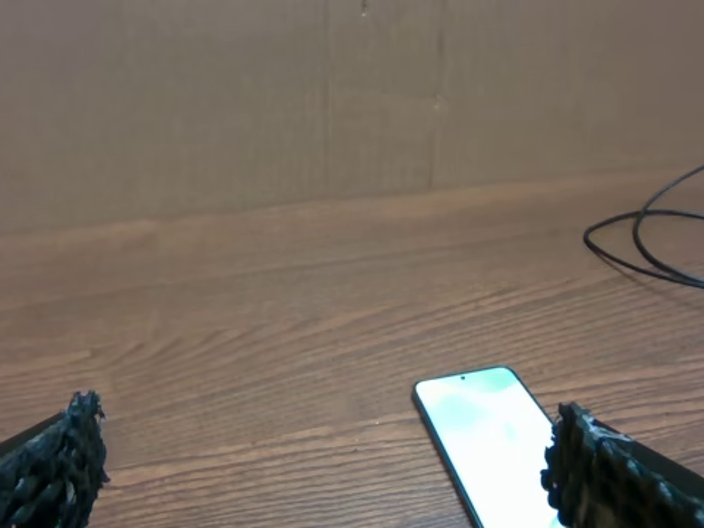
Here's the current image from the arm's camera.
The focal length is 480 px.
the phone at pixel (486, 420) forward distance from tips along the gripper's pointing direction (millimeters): 157
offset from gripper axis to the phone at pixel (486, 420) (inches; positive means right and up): [3.8, -5.9]
